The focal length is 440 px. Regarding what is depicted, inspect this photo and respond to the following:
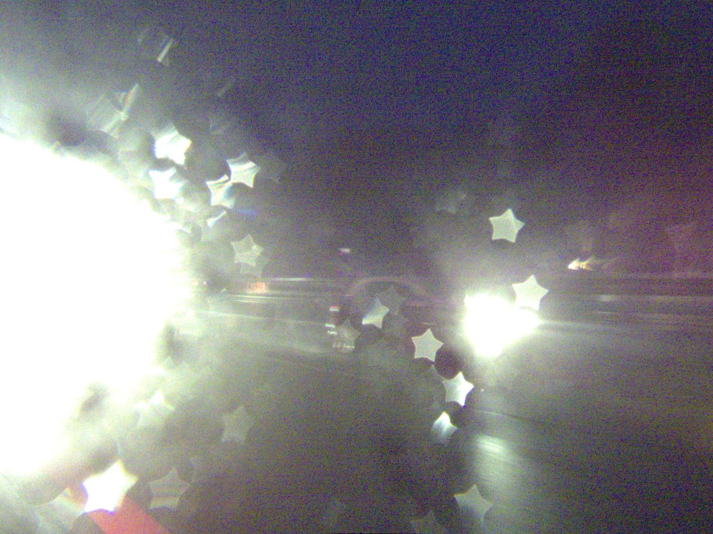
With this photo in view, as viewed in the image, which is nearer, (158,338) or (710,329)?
(710,329)

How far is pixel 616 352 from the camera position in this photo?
7883 mm

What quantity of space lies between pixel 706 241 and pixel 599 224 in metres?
8.50

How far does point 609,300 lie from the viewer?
8770 millimetres

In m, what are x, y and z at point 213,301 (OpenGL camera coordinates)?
(-6.15, -1.45, -19.36)

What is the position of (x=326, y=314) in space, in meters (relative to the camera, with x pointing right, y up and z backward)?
(-0.56, -0.87, -8.31)

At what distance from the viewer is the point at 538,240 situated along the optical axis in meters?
38.3

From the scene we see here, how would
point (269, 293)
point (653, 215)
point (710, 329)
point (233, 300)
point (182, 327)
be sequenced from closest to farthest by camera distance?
1. point (710, 329)
2. point (182, 327)
3. point (269, 293)
4. point (233, 300)
5. point (653, 215)

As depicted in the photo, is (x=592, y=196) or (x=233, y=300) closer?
(x=233, y=300)

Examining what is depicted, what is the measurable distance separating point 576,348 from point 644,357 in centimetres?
123

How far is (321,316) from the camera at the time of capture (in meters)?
8.38

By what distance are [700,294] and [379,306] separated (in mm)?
7298

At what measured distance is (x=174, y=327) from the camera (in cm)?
1342

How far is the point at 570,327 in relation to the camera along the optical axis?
9358 millimetres

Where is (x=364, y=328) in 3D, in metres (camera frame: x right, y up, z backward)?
(0.13, -1.03, -7.64)

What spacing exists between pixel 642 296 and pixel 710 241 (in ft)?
65.4

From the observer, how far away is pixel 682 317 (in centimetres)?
775

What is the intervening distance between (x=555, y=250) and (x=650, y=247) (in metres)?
5.90

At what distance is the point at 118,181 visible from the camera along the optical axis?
299cm

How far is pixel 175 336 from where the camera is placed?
11242 mm

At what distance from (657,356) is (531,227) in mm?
32582

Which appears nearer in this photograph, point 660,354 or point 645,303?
point 660,354

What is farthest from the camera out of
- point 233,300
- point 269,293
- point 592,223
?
point 592,223
